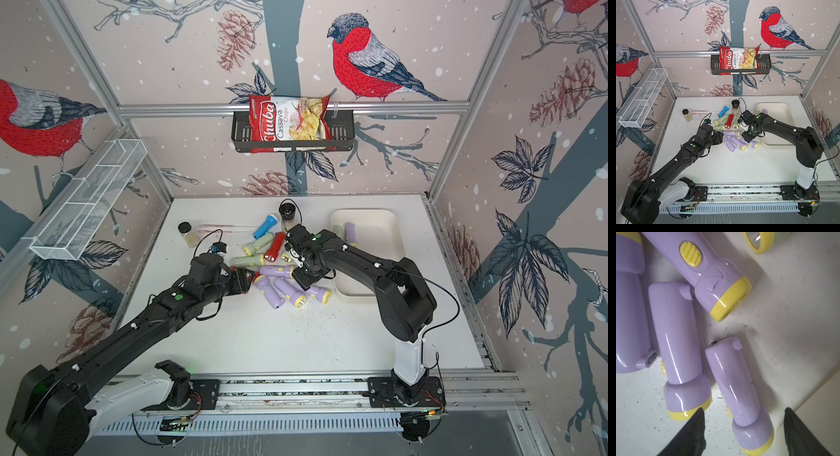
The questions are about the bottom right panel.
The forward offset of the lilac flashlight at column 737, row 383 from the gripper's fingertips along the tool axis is 0.033 m.
